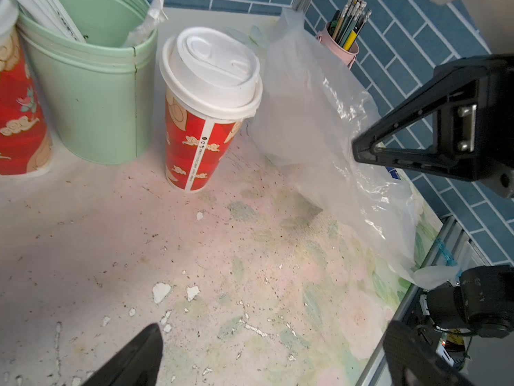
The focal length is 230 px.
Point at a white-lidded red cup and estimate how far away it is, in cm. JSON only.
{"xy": [210, 68], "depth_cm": 19.3}
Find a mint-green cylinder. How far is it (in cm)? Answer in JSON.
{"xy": [95, 78], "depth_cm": 20.3}
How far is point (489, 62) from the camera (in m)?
0.139
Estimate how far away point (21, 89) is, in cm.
18.4
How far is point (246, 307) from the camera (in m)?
0.301
